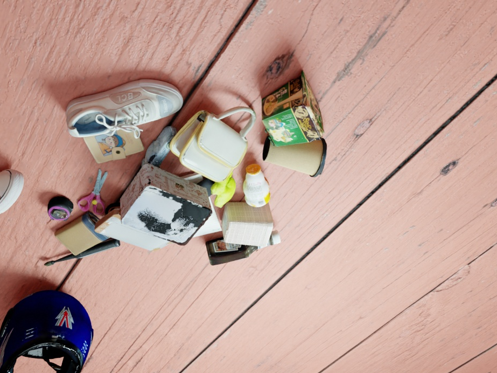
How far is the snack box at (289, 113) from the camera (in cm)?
103.8
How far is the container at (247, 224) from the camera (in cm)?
125.1
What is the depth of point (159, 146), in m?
1.07
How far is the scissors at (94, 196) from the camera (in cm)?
117.2
